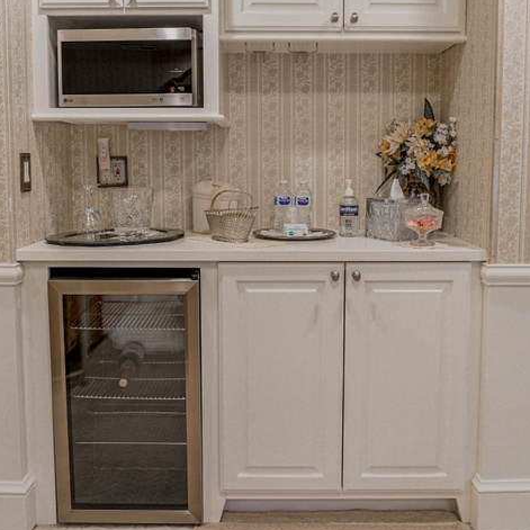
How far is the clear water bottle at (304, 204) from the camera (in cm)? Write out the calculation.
Opposite edges: (306, 180), (307, 227)
Real size ≈ 20.0 cm
Size in the image = √((307 − 306)² + (227 − 180)²) = 47 px
Focal length ≈ 560 px
Depth = focal length × real size / size in the image = 560 × 20.0 / 47 = 238.3 cm
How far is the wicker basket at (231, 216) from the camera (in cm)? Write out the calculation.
Opposite edges: (205, 213), (256, 213)
Real size ≈ 20.1 cm
Size in the image = 256 − 205 = 51 px
Depth = focal length × real size / size in the image = 560 × 20.1 / 51 = 220.7 cm
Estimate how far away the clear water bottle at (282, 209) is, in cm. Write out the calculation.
Opposite edges: (282, 179), (282, 231)
Real size ≈ 21.8 cm
Size in the image = 231 − 179 = 52 px
Depth = focal length × real size / size in the image = 560 × 21.8 / 52 = 234.8 cm
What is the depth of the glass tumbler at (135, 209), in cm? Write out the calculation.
Opposite edges: (132, 186), (132, 237)
Real size ≈ 20.7 cm
Size in the image = 237 − 186 = 51 px
Depth = focal length × real size / size in the image = 560 × 20.7 / 51 = 227.3 cm
